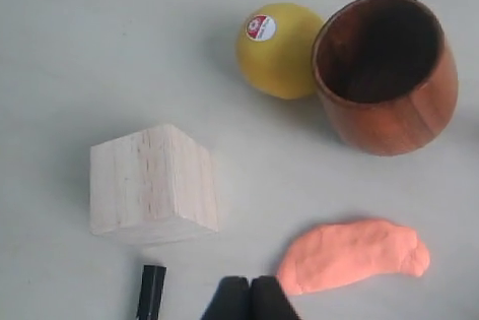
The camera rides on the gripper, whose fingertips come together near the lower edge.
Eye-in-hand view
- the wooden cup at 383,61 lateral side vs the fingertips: right
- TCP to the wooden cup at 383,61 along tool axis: 8in
